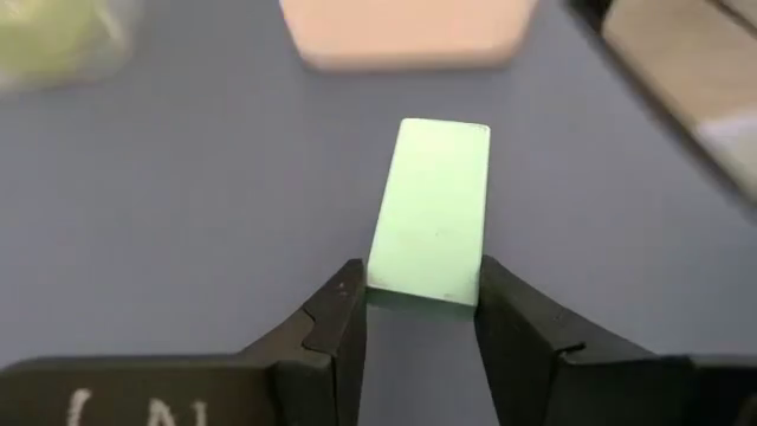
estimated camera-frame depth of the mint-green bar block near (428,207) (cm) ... 11
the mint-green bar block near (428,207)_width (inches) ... 1
